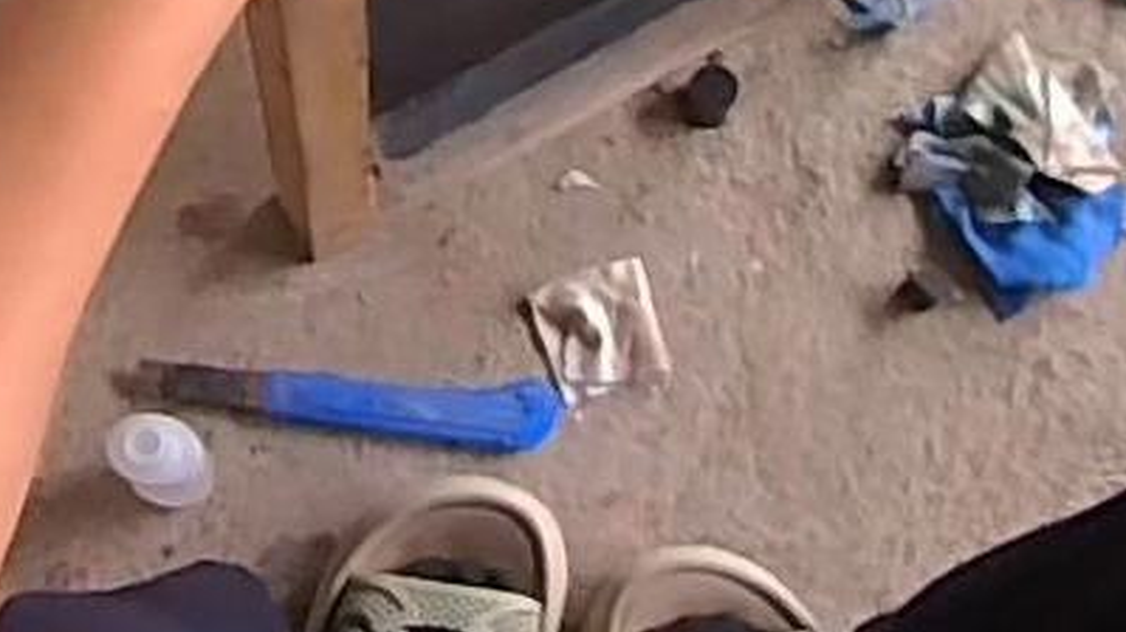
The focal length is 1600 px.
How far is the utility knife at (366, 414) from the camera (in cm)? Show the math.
Opposite edges: (122, 393), (566, 414)
Physical size across the line of sight ≈ 20.7 cm
Size in pixels = √((566 − 122)² + (414 − 393)²) = 444 px
Distance = focal length × physical size / size in pixels = 1600 × 20.7 / 444 = 74.6 cm
